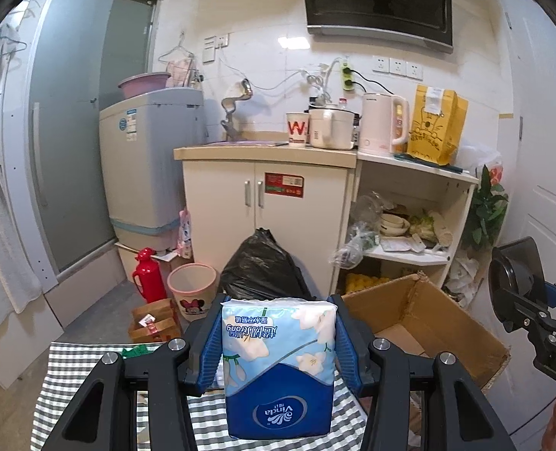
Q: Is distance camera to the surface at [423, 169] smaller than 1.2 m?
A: Yep.
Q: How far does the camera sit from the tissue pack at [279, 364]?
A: About 9 cm.
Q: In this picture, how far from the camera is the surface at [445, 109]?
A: About 62 cm.
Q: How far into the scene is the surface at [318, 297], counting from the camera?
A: About 97 cm.
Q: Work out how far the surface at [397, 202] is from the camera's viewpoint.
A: About 109 cm.
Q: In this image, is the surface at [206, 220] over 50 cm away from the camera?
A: Yep.
